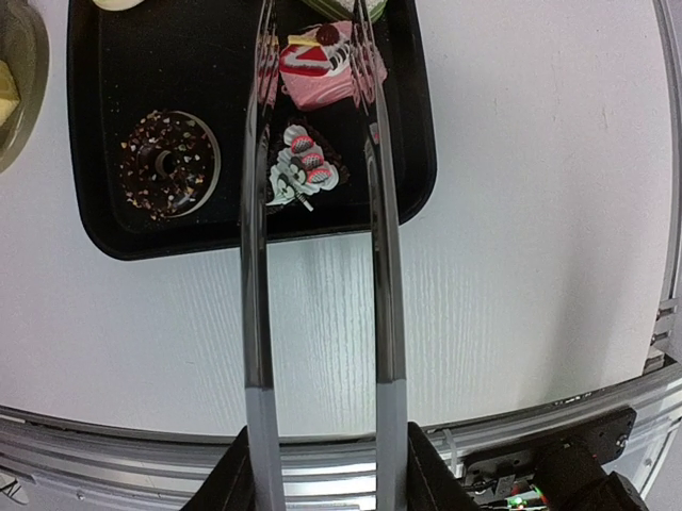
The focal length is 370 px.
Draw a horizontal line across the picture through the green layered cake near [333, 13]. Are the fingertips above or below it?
In the picture, the fingertips are below the green layered cake near [333, 13].
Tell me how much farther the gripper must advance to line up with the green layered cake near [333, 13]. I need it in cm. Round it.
18 cm more.
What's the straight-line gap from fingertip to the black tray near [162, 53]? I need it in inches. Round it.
10 in in a straight line.
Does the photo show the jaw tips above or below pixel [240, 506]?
The jaw tips appear above pixel [240, 506] in the photo.
